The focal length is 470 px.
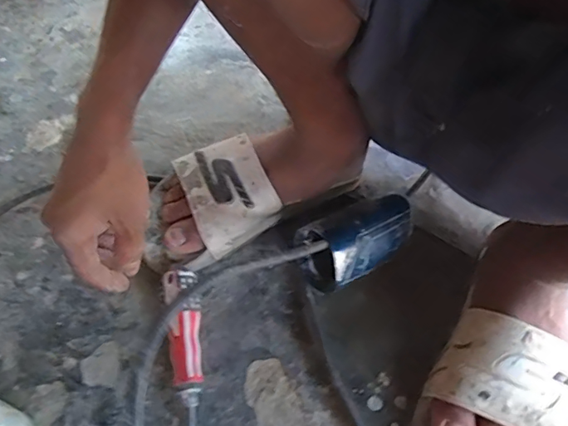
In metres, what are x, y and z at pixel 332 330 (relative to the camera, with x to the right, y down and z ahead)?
(0.043, 0.105, 0.434)

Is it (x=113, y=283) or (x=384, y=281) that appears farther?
(x=384, y=281)

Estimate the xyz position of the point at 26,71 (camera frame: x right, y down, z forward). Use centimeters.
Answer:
(-32.8, -17.9, 57.7)

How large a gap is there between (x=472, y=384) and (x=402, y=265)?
136mm

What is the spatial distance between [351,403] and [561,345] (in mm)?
170

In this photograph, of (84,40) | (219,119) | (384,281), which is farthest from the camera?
(84,40)

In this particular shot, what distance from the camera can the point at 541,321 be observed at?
38.4 cm

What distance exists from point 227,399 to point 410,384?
0.16 m

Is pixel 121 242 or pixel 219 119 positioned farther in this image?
pixel 219 119

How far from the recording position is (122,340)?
409 millimetres

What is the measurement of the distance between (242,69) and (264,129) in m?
0.11

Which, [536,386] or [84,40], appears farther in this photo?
[84,40]

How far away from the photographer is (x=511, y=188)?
0.29m

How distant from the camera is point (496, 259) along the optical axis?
0.43m

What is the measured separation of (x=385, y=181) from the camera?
1.760ft

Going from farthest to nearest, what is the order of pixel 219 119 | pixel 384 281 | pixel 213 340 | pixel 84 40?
pixel 84 40 > pixel 219 119 > pixel 384 281 > pixel 213 340

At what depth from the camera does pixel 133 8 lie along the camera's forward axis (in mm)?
334

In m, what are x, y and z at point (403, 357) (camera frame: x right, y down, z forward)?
(0.105, 0.128, 0.432)

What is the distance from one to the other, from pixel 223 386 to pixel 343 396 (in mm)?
100

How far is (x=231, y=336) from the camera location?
423 millimetres

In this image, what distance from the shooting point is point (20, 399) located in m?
0.38

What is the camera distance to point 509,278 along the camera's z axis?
398mm

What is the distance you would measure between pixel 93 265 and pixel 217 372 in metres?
0.14
